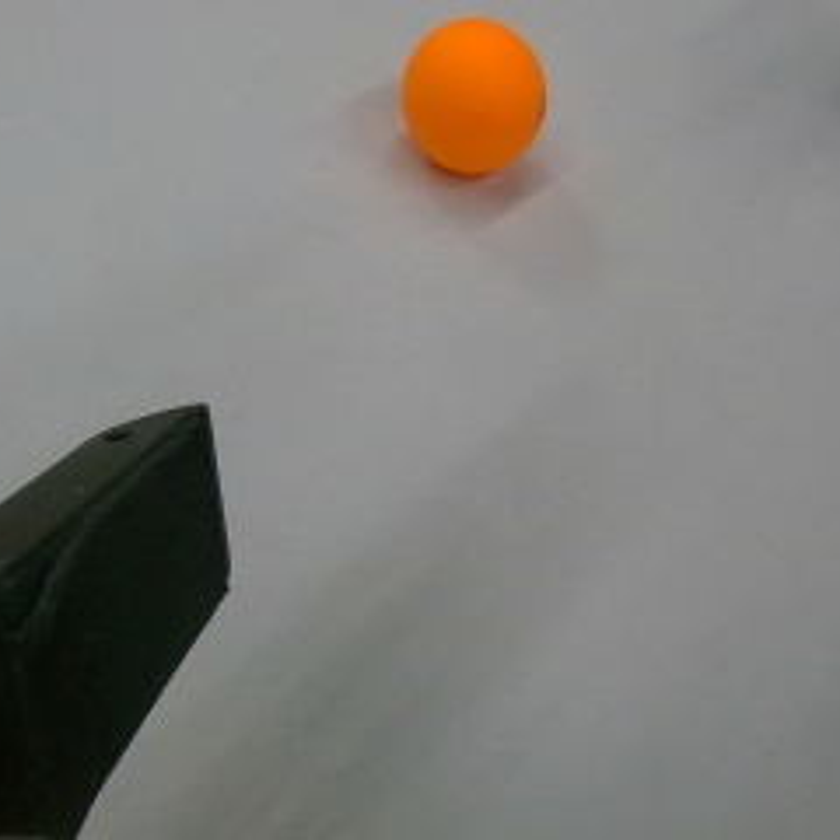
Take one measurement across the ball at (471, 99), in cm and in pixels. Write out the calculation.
Physical span ≈ 4.0 cm
Edge pixels: (400, 99), (547, 99)
Apparent span = 547 - 400 = 147 px
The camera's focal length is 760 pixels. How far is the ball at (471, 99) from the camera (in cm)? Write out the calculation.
Depth = focal length · physical span / apparent span = 760 · 4.0 / 147 = 20.7 cm
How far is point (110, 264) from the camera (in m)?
0.18
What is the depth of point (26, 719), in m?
0.06
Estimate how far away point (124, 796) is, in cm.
13.0
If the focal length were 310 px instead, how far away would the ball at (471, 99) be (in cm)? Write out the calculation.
Depth = focal length · physical span / apparent span = 310 · 4.0 / 147 = 8.4 cm
